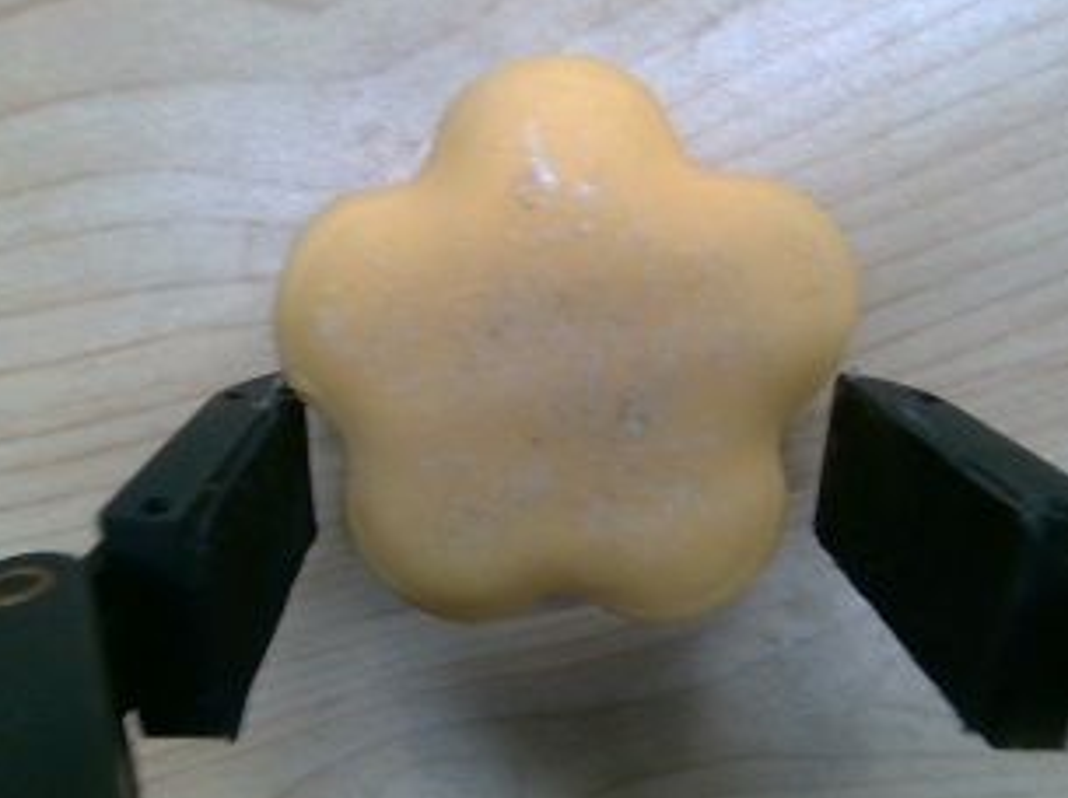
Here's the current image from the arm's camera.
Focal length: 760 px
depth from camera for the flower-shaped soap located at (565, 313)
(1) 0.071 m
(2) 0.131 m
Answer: 1
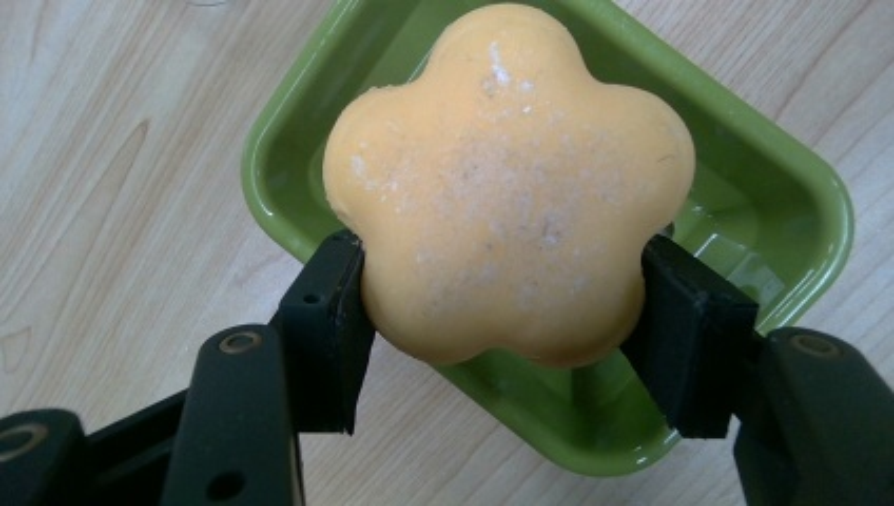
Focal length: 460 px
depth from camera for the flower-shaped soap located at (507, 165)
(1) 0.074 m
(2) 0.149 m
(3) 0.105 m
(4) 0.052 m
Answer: 1
